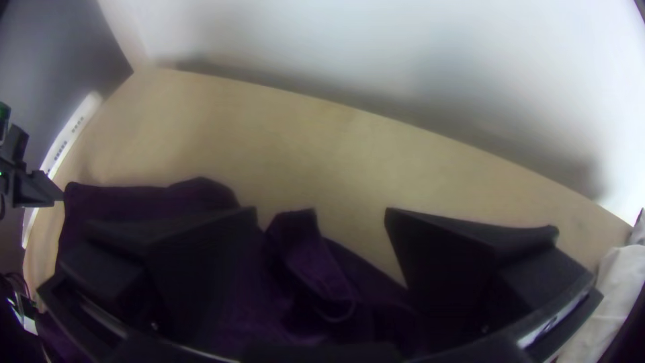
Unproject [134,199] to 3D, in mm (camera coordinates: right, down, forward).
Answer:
(-192, 46, 174)

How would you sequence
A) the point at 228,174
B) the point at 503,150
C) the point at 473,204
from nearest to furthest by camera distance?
the point at 473,204, the point at 228,174, the point at 503,150

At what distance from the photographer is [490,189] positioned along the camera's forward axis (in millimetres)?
162

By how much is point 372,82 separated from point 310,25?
0.130 meters

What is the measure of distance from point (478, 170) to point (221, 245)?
0.674 ft

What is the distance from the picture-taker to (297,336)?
10.5 centimetres

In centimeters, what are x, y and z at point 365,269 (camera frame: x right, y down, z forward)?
(2.5, 6.9, 12.5)

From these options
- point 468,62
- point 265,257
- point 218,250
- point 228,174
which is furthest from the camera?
point 468,62

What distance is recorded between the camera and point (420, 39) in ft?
0.816

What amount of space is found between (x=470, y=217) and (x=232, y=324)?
191mm

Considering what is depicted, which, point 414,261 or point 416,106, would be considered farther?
point 416,106

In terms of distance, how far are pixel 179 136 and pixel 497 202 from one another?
0.347 metres

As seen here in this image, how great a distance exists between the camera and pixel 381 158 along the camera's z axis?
0.639ft

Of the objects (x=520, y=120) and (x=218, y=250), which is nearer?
(x=218, y=250)

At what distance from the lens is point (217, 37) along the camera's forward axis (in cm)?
42.1

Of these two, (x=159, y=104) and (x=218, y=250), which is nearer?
(x=218, y=250)

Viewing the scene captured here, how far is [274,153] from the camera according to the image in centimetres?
21.2

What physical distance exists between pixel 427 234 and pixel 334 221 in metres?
0.101

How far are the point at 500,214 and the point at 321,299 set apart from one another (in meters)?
0.156

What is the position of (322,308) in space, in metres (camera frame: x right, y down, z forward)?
(0.000, 0.090, 0.113)

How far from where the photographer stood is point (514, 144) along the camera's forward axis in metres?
0.275

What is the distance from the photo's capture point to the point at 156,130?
0.264 metres

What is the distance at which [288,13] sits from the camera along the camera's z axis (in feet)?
1.011
